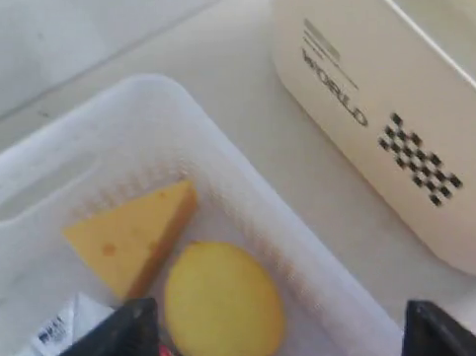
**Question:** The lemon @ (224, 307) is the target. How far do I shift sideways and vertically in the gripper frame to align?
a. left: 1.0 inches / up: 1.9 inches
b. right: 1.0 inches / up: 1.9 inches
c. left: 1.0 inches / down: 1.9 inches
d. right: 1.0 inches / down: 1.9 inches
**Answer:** c

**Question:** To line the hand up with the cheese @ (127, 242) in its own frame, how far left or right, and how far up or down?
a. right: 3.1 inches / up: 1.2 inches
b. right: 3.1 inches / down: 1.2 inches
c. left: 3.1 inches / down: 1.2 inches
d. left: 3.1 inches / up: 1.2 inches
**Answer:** c

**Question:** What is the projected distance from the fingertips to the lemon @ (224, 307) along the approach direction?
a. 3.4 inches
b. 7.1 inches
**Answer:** a

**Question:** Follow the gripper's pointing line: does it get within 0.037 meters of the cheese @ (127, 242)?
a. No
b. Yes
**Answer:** a

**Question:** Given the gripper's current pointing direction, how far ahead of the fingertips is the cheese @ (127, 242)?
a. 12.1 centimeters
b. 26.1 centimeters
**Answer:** a

